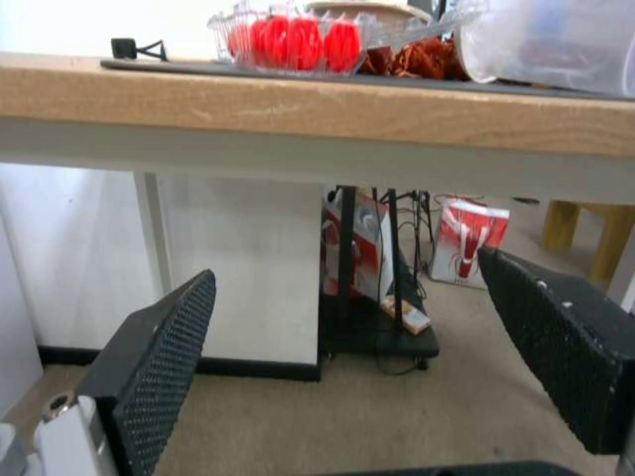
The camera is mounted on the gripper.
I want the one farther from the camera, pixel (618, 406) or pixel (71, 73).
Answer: pixel (71, 73)
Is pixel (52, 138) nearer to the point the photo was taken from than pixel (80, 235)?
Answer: Yes.
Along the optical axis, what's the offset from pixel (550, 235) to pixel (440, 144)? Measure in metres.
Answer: -1.822
